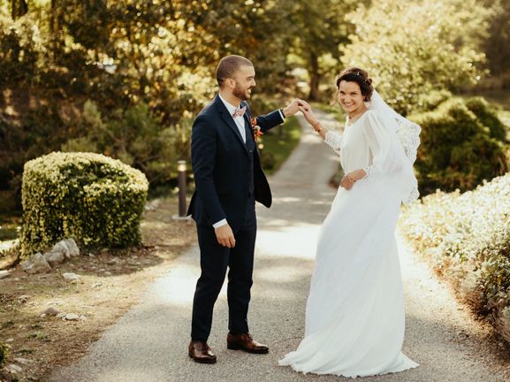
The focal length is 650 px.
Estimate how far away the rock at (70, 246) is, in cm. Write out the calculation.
Edges: (68, 238), (75, 256)
Actual span ≈ 25.2 cm
Apparent span = √((75 − 68)² + (256 − 238)²) = 19 px
Distance from the camera = focal length × actual span / apparent span = 650 × 25.2 / 19 = 862.1 cm
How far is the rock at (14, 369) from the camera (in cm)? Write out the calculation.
Edges: (4, 368), (22, 369)
Actual span ≈ 13.2 cm
Apparent span = √((22 − 4)² + (369 − 368)²) = 18 px
Distance from the camera = focal length × actual span / apparent span = 650 × 13.2 / 18 = 476.7 cm
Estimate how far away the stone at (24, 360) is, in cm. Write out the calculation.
Edges: (13, 359), (33, 362)
Actual span ≈ 14.9 cm
Apparent span = √((33 − 13)² + (362 − 359)²) = 20 px
Distance from the camera = focal length × actual span / apparent span = 650 × 14.9 / 20 = 484.2 cm
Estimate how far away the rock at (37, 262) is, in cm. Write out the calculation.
Edges: (23, 270), (45, 257)
Actual span ≈ 31.8 cm
Apparent span = √((45 − 23)² + (270 − 257)²) = 26 px
Distance from the camera = focal length × actual span / apparent span = 650 × 31.8 / 26 = 795.0 cm
